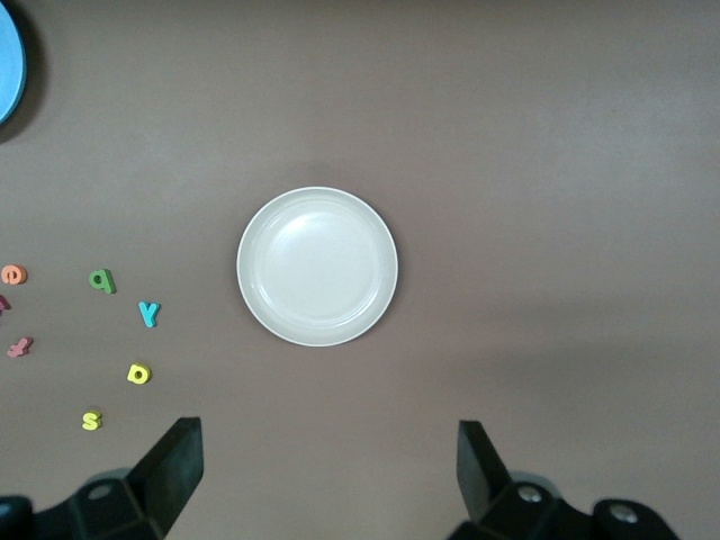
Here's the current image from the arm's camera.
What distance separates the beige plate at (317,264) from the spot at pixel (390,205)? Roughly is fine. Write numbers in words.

twelve centimetres

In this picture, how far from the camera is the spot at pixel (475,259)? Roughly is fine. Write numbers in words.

fifty-six centimetres

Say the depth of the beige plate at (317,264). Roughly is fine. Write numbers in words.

fifty-six centimetres

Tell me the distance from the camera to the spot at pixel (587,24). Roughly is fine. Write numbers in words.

fifty-two centimetres

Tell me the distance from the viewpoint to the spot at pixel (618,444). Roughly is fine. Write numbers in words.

fifty-nine centimetres

